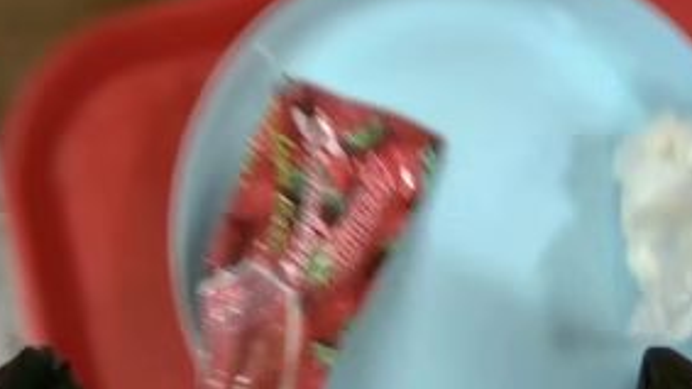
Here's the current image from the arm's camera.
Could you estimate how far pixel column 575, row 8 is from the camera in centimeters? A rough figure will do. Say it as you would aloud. twenty-five centimetres
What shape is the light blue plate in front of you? The plate is round, with a curved rim.
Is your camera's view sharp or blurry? Blurry
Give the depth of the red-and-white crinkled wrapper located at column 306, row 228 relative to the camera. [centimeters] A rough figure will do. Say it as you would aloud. twenty-three centimetres
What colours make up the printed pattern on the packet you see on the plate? Mostly red with green patches
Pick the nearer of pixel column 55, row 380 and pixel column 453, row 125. pixel column 55, row 380
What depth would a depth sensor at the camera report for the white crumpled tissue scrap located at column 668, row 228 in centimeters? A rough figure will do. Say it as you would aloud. twenty-six centimetres
